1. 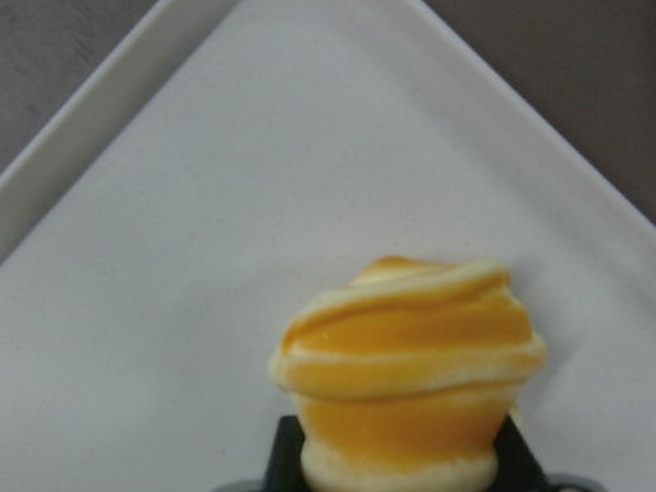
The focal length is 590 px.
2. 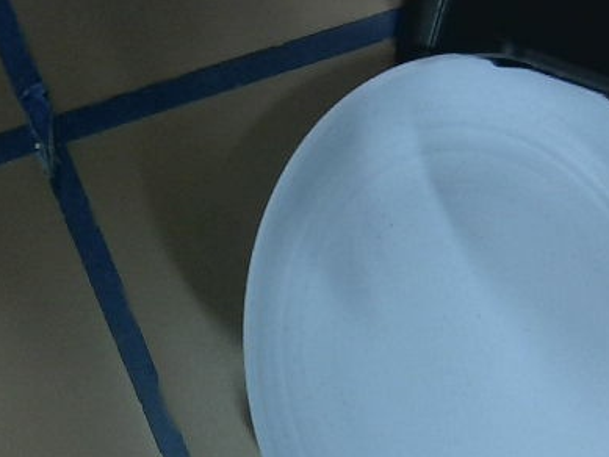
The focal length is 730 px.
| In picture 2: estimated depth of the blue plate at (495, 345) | 10.6 in |
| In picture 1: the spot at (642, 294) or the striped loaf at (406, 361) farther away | the spot at (642, 294) |
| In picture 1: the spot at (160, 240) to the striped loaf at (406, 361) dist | 3.0 in |
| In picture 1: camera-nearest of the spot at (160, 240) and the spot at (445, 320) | the spot at (445, 320) |
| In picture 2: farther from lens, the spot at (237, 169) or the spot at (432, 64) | the spot at (237, 169) |
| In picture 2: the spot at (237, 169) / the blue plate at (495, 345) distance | 4.5 in |
